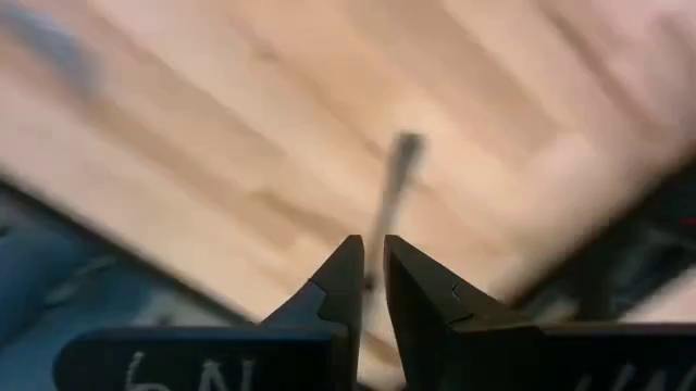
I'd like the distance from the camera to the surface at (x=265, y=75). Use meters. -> 0.227 meters
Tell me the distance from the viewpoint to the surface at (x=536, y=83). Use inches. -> 9.0 inches
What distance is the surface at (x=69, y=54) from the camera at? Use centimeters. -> 22.1 centimeters
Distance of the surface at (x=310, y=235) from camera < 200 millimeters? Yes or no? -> no
